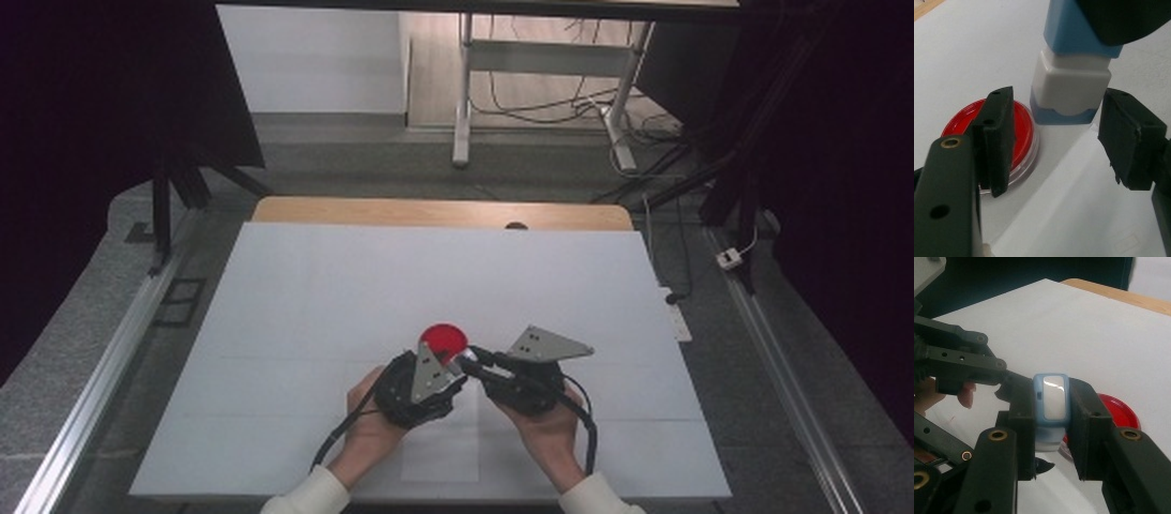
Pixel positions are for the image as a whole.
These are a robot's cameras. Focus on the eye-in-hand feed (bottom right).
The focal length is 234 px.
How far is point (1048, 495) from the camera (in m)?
0.188
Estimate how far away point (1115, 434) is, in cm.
7.0
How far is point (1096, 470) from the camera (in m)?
0.078
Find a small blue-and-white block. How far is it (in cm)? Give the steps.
Pixel: (1051, 397)
Edge pixels: (1051, 374), (1051, 450)
Apparent size = 450 - 374 = 76 px
Physical size: about 3.3 cm
Distance from the camera = focal length * physical size / apparent size = 234 * 3.3 / 76 = 10.2 cm
